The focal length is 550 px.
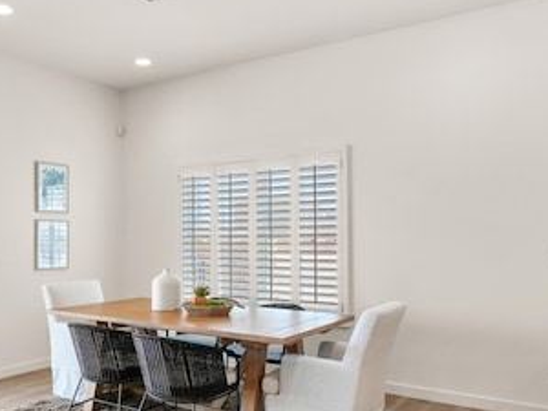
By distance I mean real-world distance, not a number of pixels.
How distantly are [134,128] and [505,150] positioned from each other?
375 cm

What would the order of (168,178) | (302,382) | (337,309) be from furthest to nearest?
(168,178) > (337,309) > (302,382)

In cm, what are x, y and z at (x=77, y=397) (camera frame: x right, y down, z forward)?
(-152, 149, 401)

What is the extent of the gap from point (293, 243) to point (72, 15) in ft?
8.67

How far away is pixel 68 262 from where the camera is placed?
552 centimetres

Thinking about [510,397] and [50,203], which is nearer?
[510,397]

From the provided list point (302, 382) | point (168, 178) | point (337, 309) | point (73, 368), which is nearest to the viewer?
point (302, 382)

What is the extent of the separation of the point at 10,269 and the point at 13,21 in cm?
220

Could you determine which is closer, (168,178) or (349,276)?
(349,276)

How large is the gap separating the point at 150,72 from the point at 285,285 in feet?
8.52

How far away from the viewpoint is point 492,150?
14.5 ft

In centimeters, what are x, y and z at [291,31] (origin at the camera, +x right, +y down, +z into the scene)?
(11, -142, 476)

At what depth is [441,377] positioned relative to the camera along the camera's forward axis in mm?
4479

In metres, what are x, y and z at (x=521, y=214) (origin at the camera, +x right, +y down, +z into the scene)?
(1.74, 0.09, 4.30)

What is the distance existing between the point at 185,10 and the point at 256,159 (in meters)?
1.60

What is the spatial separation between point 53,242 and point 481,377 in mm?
4028

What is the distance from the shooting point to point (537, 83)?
4305 millimetres

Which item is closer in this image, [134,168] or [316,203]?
[316,203]

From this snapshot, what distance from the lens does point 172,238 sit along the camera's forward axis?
5805 millimetres

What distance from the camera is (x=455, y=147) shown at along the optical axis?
179 inches

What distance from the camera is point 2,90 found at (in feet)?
16.2

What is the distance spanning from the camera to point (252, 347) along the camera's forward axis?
3.26m

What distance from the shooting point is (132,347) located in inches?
138
